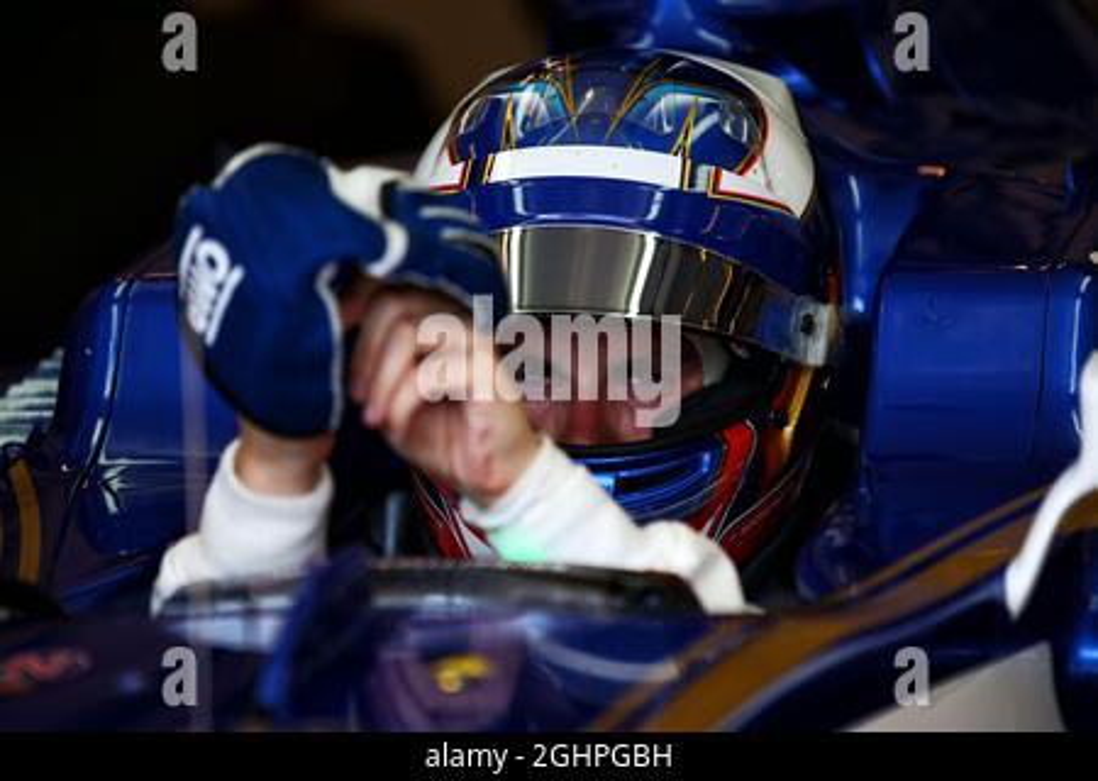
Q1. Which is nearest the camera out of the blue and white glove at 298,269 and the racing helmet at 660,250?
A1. The blue and white glove is closer to the camera.

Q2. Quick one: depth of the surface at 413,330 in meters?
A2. Estimated at 1.91 m.

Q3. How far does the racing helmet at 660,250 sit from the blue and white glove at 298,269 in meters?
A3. It's about 0.38 m.

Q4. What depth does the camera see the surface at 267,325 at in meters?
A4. The depth is 1.82 m.

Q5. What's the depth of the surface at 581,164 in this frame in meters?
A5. About 2.17 m from the camera.

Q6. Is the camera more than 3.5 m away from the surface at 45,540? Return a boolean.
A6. false

